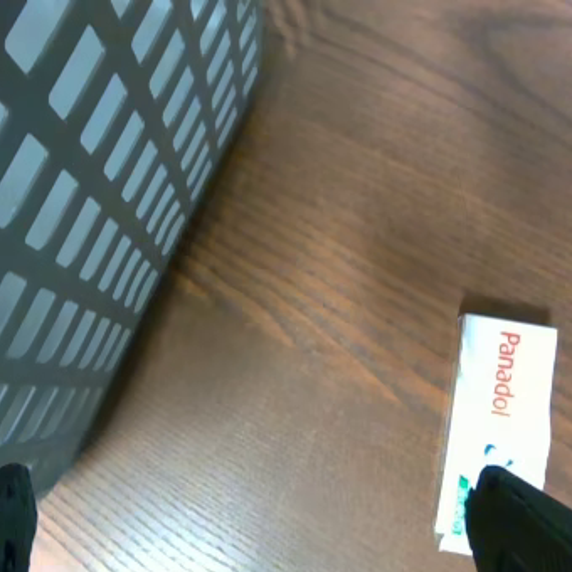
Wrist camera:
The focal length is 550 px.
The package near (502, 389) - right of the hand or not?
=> Yep
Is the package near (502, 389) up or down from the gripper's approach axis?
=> Down
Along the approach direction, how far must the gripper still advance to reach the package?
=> 168 mm
